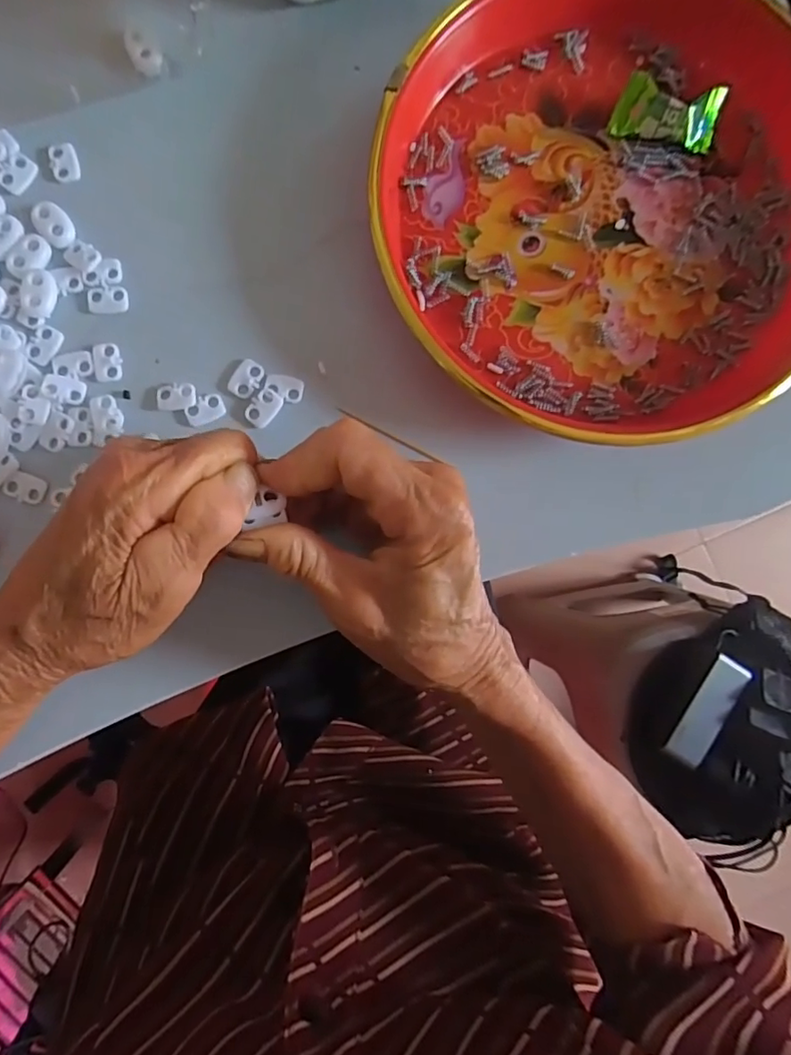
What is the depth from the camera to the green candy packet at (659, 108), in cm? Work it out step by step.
Edges: (617, 101), (718, 121)
True span across the line of sight ≈ 4.9 cm
Apparent span = √((718 − 617)² + (121 − 101)²) = 103 px
Focal length ≈ 560 px
Depth = focal length × true span / apparent span = 560 × 4.9 / 103 = 26.6 cm
